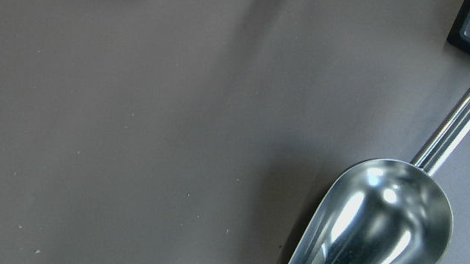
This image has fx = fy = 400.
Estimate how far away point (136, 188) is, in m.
0.330
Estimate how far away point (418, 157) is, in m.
0.311
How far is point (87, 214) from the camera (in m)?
0.324
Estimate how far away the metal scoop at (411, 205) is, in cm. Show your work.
True size ~ 8.7 cm
Edge pixels: (348, 170), (451, 228)
Apparent size = sqrt((451 - 348)**2 + (228 - 170)**2) = 118 px
Depth = focal length * true size / apparent size = 400 * 8.7 / 118 = 29.5 cm
